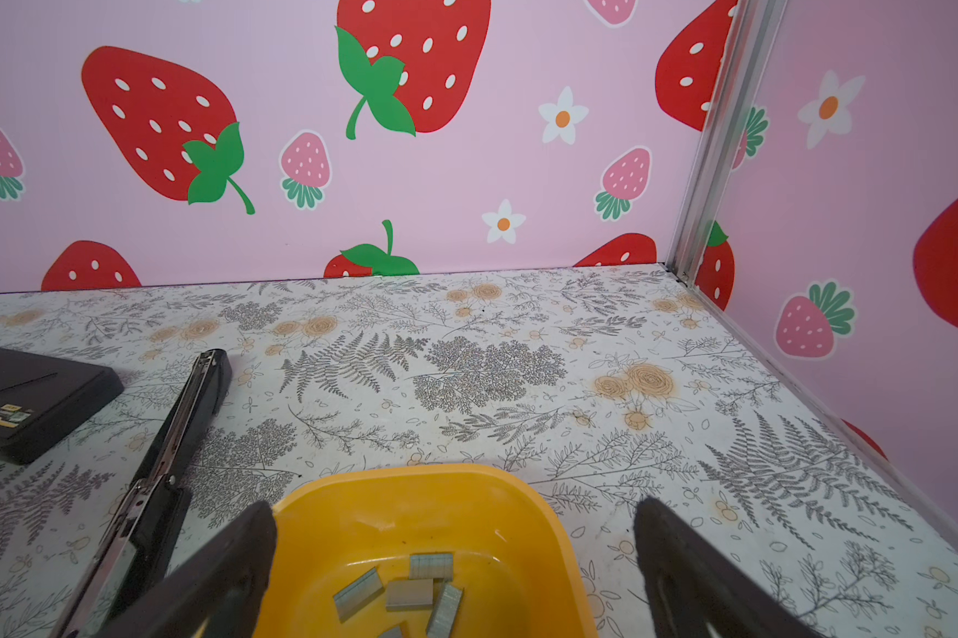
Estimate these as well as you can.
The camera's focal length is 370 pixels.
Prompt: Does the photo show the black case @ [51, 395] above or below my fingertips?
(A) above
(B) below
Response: (A) above

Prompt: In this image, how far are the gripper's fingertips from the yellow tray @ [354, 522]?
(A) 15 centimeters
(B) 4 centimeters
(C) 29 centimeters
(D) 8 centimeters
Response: (A) 15 centimeters

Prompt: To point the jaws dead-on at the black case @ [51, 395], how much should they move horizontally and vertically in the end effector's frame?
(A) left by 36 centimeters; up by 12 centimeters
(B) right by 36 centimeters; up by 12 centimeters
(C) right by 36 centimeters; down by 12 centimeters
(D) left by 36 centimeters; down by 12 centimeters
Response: (D) left by 36 centimeters; down by 12 centimeters

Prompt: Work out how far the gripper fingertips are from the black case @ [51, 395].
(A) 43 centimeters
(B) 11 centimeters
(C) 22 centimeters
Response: (A) 43 centimeters

